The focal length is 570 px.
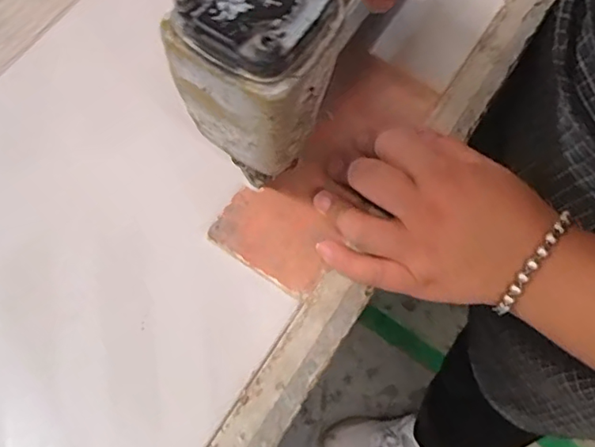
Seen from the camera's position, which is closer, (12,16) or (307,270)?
(307,270)

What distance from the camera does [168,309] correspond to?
351mm

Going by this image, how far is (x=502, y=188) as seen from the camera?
1.051 feet

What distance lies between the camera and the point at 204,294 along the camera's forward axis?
1.169ft

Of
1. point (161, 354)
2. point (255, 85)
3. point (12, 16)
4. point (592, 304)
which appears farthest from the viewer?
point (12, 16)

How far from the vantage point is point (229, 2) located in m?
0.201

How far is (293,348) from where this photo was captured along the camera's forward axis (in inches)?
12.83

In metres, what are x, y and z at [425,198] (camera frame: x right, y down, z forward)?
(0.072, -0.014, 0.320)

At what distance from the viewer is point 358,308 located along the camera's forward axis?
1.099 ft

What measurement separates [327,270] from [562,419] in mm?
365

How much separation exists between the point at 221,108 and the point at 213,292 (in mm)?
153

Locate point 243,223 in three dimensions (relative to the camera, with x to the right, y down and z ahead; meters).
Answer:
(-0.034, 0.000, 0.353)

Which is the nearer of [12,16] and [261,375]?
[261,375]

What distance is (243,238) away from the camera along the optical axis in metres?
0.349

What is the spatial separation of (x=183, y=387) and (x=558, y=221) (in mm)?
235

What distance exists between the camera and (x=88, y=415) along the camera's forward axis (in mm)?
322

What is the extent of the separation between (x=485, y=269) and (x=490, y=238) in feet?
0.059

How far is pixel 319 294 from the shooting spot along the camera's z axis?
337 mm

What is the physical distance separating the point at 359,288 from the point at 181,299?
11.1cm

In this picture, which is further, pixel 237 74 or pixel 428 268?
pixel 428 268

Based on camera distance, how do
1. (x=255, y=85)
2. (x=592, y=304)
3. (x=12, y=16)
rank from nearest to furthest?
(x=255, y=85) < (x=592, y=304) < (x=12, y=16)

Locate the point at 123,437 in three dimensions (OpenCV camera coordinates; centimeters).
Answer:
(-9.8, 12.0, 31.9)
